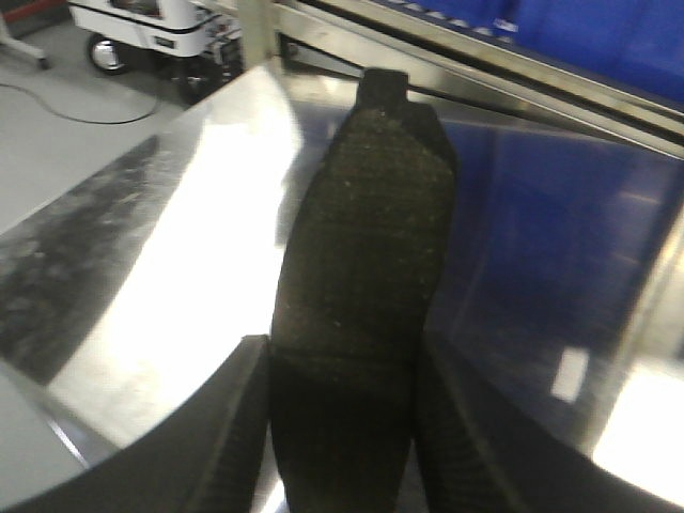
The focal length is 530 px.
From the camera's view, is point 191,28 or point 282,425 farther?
point 191,28

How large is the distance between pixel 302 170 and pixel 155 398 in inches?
10.53

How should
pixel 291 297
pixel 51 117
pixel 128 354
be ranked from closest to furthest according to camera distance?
pixel 291 297
pixel 128 354
pixel 51 117

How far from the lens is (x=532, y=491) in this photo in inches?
2.49

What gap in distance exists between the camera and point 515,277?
1.460 feet

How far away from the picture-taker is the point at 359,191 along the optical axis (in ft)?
0.356

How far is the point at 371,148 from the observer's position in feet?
0.353

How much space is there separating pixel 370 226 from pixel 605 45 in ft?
2.201

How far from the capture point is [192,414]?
0.085 meters

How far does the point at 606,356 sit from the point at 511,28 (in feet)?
1.641

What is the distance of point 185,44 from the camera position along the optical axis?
2.066 metres

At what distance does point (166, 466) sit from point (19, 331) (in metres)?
0.412

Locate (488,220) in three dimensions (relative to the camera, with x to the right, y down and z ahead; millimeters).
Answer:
(139, -18, 493)

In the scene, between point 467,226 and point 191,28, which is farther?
point 191,28

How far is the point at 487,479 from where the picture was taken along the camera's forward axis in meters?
0.067

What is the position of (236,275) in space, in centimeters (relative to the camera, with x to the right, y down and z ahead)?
(-8.6, 3.0, 44.1)

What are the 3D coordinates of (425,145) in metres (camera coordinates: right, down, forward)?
(0.018, -0.019, 0.108)

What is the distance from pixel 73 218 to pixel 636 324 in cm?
48.3

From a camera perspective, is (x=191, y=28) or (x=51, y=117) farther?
(x=51, y=117)

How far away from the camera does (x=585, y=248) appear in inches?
18.36

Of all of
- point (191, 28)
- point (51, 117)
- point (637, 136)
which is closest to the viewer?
point (637, 136)

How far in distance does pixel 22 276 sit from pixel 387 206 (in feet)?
1.392

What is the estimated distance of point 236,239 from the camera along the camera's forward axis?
47.0cm
